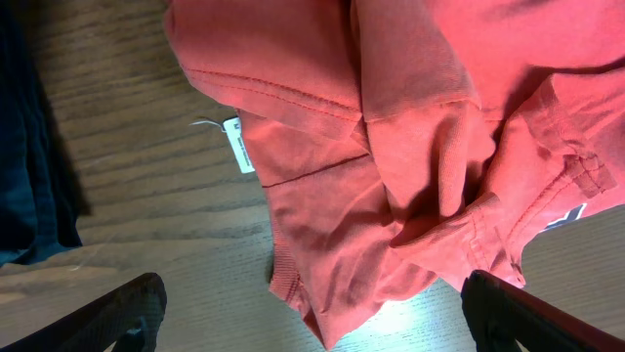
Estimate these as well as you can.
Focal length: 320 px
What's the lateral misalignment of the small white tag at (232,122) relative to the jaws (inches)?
Compared with the fingertips, the small white tag at (232,122) sits off to the side by 1.8 inches left.
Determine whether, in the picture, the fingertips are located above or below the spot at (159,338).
In the picture, the fingertips are above the spot at (159,338).
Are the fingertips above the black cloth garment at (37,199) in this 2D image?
No.
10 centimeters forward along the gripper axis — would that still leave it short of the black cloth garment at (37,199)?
No.
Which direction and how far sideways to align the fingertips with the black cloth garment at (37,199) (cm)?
The horizontal offset in the image from the tool tip to the black cloth garment at (37,199) is 13.7 centimeters left.
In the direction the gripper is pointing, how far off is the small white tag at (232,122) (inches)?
Depth-wise, along the approach, the small white tag at (232,122) lies in front of the fingers by 4.0 inches.
